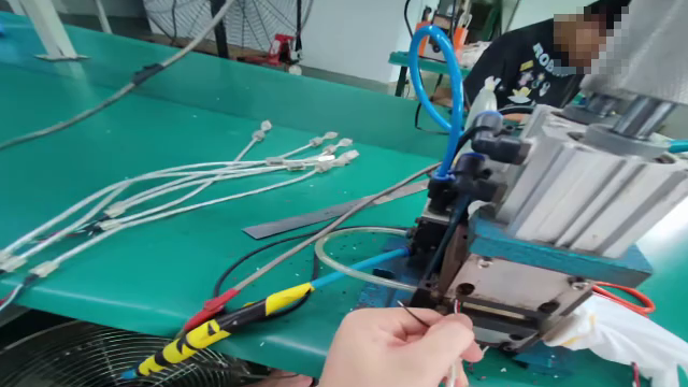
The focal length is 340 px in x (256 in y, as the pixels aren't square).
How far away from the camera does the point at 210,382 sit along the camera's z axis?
62.4cm

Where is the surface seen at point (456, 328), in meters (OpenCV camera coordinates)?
(0.058, 0.092, 0.156)

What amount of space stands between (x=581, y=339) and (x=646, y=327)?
0.138 feet

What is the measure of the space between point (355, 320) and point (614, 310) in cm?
16.7

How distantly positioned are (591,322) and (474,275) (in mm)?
92

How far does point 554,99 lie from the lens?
1.29 meters

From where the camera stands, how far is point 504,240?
0.452 ft

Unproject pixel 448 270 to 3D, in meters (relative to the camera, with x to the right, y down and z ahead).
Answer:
(0.058, 0.055, 0.178)

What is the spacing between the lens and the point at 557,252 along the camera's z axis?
0.432ft

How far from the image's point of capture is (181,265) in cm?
31.1

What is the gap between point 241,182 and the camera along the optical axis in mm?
493

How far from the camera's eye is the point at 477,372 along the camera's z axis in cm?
20.6

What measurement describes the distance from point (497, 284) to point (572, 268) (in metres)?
0.05

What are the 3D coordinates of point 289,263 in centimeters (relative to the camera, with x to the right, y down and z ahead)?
(-5.2, 8.8, 32.8)

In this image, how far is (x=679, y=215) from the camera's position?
69.9cm

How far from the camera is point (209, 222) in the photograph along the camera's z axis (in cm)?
38.7
